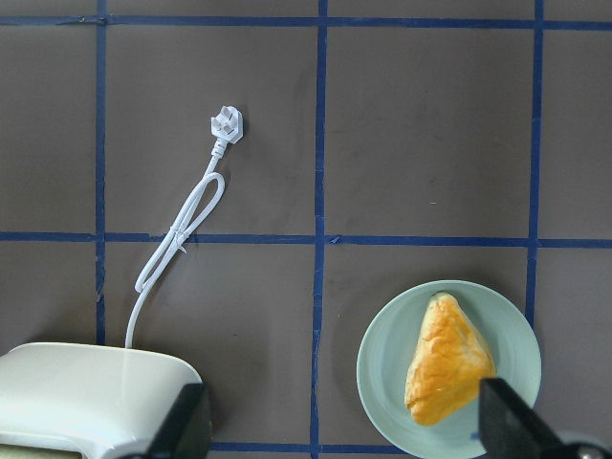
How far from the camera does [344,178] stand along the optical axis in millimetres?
492

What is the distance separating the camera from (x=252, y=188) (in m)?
0.49

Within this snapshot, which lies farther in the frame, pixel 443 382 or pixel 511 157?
pixel 511 157

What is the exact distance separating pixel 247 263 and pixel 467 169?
0.27m

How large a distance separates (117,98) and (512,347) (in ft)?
1.69

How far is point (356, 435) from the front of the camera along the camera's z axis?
0.51m

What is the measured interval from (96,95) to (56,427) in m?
0.34

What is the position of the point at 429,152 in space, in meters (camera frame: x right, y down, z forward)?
(0.131, -0.082, 0.490)

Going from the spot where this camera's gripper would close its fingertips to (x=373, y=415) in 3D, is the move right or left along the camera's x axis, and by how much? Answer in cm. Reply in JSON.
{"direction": "right", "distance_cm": 5.6}

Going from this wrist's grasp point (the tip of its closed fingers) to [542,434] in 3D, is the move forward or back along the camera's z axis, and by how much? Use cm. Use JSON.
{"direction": "back", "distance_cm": 4.8}

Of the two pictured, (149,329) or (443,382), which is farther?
(149,329)

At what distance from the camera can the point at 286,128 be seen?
48.9 centimetres

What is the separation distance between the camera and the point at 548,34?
0.48m

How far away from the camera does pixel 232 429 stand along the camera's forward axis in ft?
1.66

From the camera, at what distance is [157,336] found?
1.648 ft

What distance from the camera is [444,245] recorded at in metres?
0.49

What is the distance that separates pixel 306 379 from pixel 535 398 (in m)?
0.26

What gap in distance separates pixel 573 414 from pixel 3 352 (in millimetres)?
659

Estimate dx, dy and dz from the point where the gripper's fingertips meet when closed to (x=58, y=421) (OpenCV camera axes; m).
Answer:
(-0.210, 0.093, 0.186)

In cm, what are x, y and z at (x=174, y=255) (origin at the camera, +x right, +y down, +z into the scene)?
(-15.5, 3.3, 49.8)

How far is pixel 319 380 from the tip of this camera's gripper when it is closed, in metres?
0.36

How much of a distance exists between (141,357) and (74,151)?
0.24 meters

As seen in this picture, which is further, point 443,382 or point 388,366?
point 388,366

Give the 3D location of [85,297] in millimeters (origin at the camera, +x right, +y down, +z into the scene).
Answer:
(-257, 81, 501)

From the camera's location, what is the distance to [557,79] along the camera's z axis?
1.589 feet
